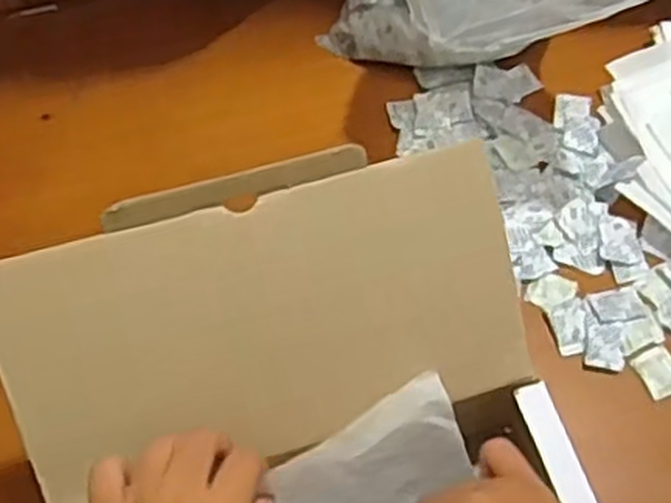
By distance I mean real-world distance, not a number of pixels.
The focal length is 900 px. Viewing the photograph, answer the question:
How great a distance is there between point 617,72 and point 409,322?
0.336 m

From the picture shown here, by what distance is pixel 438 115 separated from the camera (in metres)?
0.720

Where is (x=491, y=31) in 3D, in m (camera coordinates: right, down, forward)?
(0.101, -0.142, 0.576)

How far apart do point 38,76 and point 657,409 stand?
0.557 m

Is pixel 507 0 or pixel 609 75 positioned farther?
pixel 609 75

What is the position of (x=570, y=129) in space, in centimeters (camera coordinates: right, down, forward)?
(19.1, -9.9, 72.0)

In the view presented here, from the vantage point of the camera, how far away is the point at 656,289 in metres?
0.650

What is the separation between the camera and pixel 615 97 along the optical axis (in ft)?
2.263

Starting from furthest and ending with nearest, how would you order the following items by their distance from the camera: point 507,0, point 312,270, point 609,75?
point 609,75, point 507,0, point 312,270

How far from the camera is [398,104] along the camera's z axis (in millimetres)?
729

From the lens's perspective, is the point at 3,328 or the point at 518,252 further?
the point at 518,252

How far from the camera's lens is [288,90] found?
2.490 ft

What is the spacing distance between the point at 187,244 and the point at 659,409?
1.152ft

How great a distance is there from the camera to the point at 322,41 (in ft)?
2.511

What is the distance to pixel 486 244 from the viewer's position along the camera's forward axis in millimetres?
496

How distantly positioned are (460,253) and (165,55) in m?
0.394

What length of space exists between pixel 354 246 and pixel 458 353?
8.9 centimetres

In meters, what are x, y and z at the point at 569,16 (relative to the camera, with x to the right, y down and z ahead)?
(0.142, -0.143, 0.539)

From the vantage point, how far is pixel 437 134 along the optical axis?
0.715 metres

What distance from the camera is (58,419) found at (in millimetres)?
465

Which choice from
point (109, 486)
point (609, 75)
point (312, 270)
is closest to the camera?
point (109, 486)

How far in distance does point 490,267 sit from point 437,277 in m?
0.032

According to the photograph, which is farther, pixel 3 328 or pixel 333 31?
pixel 333 31
